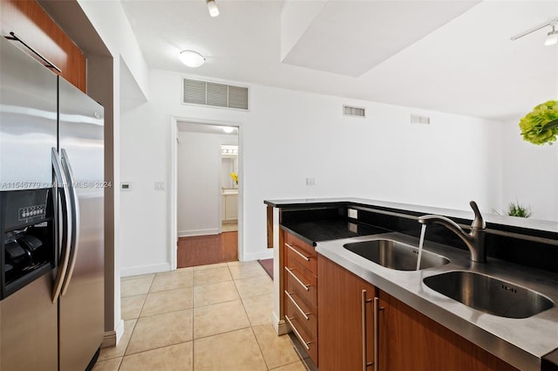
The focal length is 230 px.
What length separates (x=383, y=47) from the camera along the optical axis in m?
1.91

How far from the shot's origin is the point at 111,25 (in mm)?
1743

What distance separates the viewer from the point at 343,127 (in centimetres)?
429

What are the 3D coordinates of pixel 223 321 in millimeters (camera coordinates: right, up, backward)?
(-488, -1200, -2039)

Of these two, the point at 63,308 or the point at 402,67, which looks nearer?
the point at 63,308

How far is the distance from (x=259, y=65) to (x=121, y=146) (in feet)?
6.82

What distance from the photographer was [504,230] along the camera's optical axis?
3.38 ft

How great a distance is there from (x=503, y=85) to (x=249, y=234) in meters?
4.77

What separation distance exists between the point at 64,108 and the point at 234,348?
185cm

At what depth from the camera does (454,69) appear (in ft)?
10.5

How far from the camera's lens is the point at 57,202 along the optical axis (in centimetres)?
108

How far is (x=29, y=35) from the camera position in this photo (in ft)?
3.41

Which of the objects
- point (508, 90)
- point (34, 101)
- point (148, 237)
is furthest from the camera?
point (508, 90)

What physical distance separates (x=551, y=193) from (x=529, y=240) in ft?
23.2

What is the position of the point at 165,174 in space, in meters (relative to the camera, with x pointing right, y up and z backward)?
(-1.55, 0.15, -3.16)

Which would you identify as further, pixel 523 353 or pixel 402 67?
pixel 402 67

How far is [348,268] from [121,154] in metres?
3.15

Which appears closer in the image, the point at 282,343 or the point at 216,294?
the point at 282,343

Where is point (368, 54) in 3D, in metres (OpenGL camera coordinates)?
(0.78, 1.15, -2.03)

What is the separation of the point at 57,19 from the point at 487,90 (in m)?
5.61

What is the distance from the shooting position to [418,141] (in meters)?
5.02

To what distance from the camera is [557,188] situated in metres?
5.37

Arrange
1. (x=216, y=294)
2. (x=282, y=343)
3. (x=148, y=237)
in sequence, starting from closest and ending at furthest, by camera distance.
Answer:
(x=282, y=343), (x=216, y=294), (x=148, y=237)
